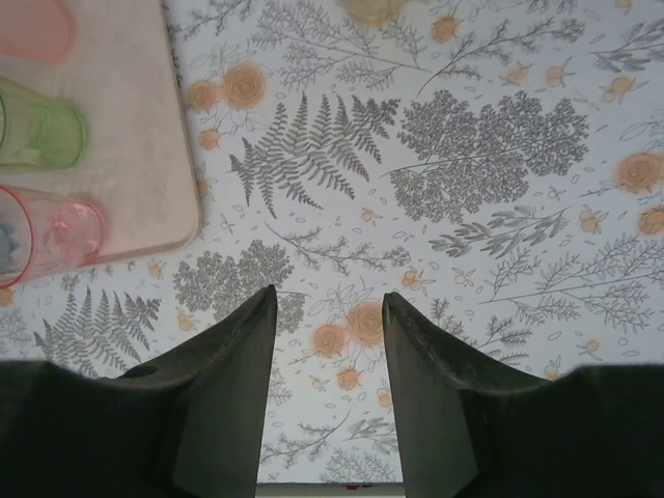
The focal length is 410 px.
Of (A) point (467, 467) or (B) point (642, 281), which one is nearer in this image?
(A) point (467, 467)

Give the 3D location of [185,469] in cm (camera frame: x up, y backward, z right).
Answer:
(-3.6, -6.6, -2.4)

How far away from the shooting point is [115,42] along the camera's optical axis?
0.377 m

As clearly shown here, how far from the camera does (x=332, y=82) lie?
34.6 centimetres

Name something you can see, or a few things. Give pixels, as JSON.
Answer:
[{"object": "green glass", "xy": [35, 129]}]

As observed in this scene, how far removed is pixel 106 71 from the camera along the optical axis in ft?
1.250

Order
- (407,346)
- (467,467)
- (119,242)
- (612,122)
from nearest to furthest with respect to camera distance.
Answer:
(467,467), (407,346), (612,122), (119,242)

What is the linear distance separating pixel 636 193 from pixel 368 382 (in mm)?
264

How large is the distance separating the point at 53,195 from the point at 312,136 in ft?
0.754

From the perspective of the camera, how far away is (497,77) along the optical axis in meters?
0.321

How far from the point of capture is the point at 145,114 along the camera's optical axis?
377 mm

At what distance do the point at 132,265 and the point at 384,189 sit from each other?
25.5cm

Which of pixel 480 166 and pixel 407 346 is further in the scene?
pixel 480 166

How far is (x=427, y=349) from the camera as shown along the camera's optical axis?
9.0 cm

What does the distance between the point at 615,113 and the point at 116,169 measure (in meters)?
0.431

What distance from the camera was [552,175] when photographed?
0.320m

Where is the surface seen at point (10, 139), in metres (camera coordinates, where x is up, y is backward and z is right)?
(0.082, -0.308, -0.246)

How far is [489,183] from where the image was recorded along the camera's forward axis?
0.329 m
